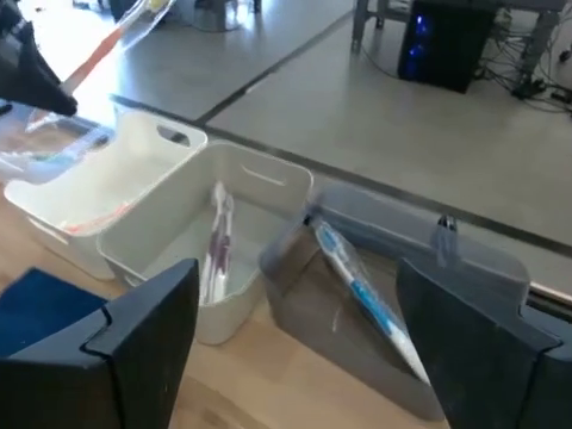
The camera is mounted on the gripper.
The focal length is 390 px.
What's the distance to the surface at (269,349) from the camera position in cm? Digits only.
36

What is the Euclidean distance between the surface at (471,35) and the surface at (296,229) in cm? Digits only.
245

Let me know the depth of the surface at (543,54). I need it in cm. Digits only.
271

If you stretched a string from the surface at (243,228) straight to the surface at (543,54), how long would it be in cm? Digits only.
312

